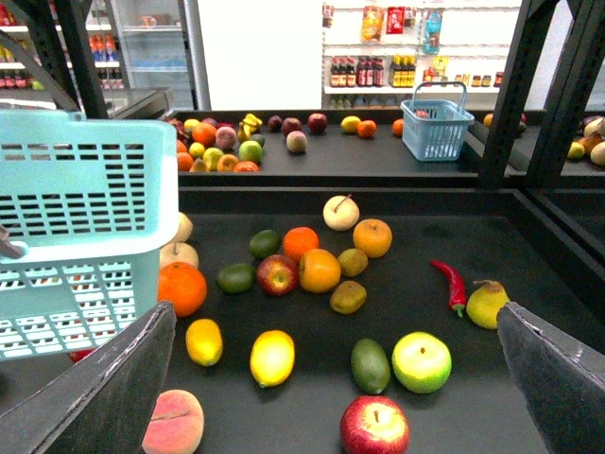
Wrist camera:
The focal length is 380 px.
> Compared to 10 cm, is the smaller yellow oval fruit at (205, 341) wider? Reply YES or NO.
NO
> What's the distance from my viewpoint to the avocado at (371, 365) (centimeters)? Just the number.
55.1
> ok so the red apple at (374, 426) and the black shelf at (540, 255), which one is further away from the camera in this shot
black shelf
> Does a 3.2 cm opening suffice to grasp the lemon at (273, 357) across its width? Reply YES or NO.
NO
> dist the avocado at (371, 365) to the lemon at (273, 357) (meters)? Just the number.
0.144
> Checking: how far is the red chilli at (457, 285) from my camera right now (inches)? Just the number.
29.0
